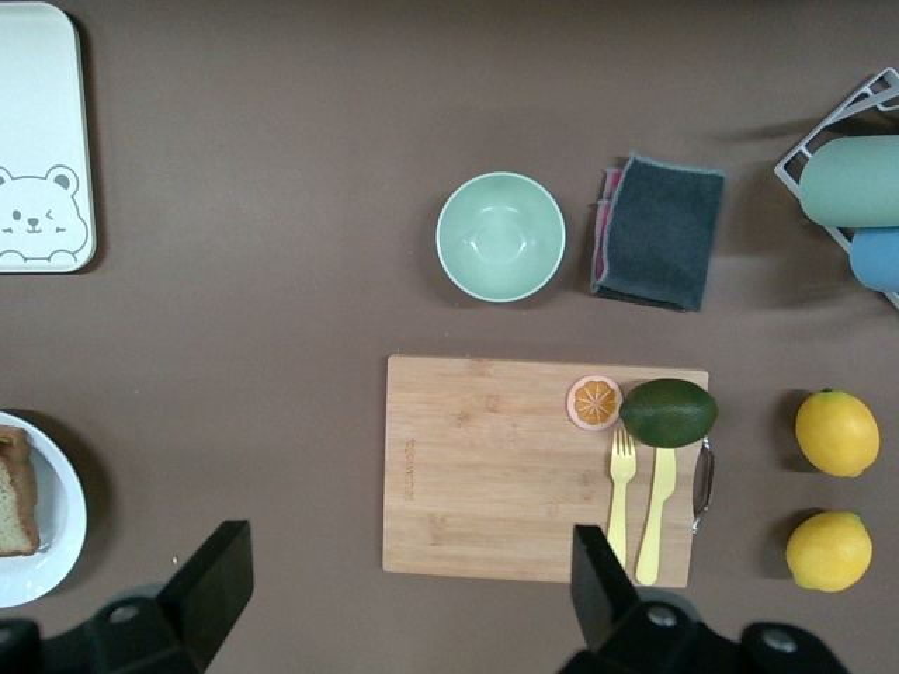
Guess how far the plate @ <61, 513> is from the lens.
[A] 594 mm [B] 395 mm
[A] 594 mm
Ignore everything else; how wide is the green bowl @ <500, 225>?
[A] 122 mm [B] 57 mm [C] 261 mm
[A] 122 mm
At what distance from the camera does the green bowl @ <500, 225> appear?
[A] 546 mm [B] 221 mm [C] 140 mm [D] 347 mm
[A] 546 mm
